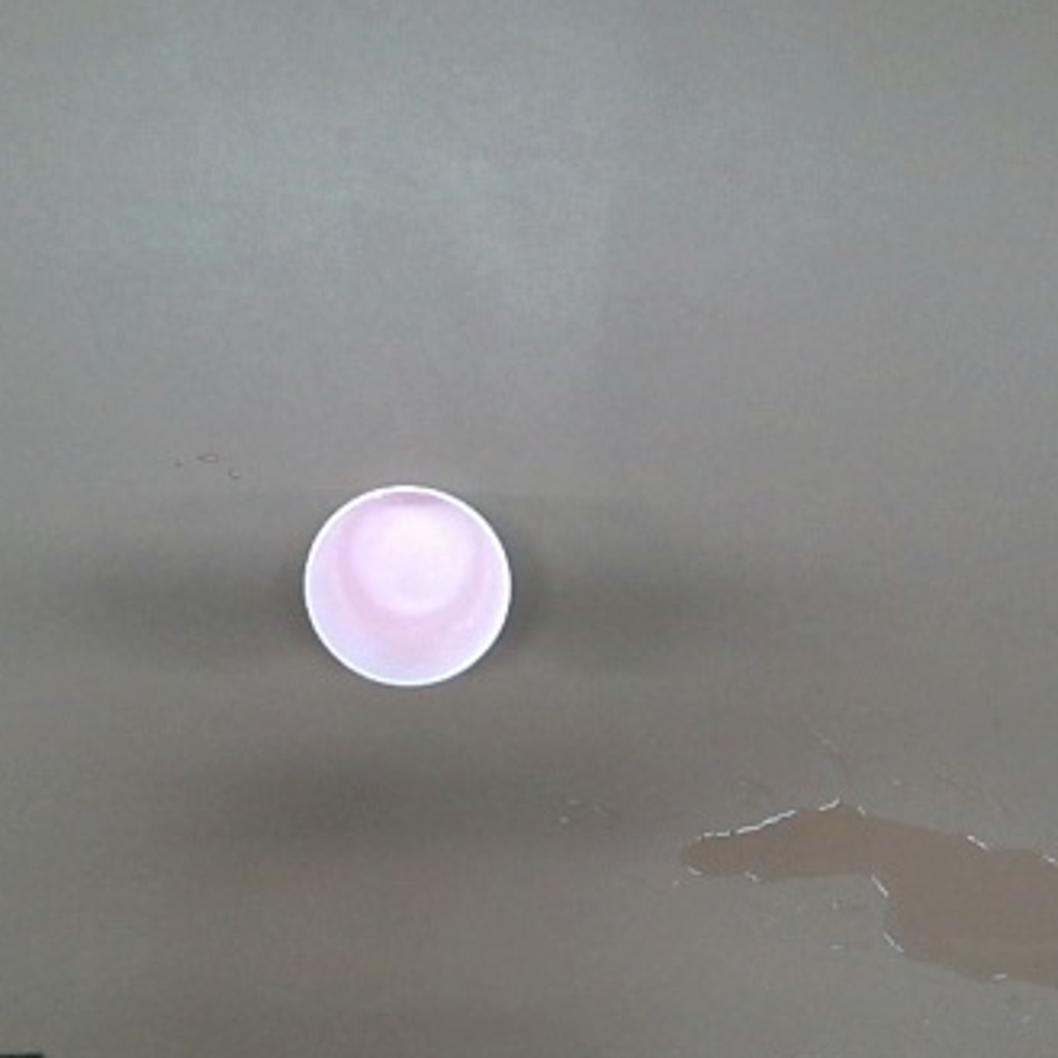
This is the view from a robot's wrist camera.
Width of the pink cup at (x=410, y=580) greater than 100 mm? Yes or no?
no
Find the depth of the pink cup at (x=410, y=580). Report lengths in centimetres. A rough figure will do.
53 cm
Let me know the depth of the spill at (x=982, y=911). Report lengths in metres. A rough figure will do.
0.60 m
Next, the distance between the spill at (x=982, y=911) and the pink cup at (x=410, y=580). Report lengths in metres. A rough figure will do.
0.32 m
